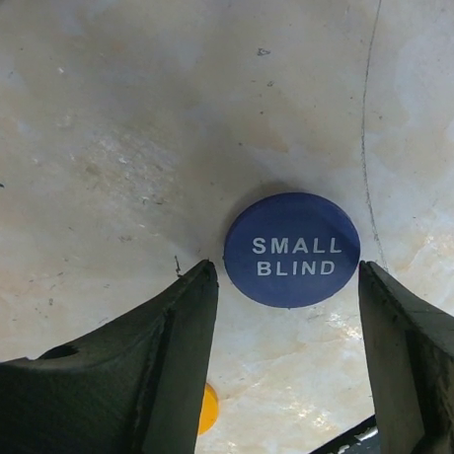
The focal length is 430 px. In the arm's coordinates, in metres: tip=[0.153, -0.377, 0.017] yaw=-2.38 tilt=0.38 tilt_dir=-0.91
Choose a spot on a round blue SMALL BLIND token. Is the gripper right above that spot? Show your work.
Round blue SMALL BLIND token: pixel (290, 259)
Spot straight below the gripper: (287, 272)
Error right in the image ≈ 0.001 m
Error up in the image ≈ 0.008 m
Image right, in the arm's axes = (cos(yaw), sin(yaw)) = (cos(-2.38), sin(-2.38)) = (-0.724, -0.690)
Image up, in the arm's axes = (-sin(yaw), cos(yaw)) = (0.690, -0.724)
Move = error right × image right + error up × image up = 0.001 × (-0.724, -0.690) + 0.008 × (0.690, -0.724) = (0.005, -0.006) m
Goal = tip + move = (0.153, -0.377) + (0.005, -0.006) = (0.158, -0.383) m
Distance to move = √(0.005² + (-0.006)²) = 0.008 m
Lined up (within 0.02 m)? 0.008 < 0.02, so yes
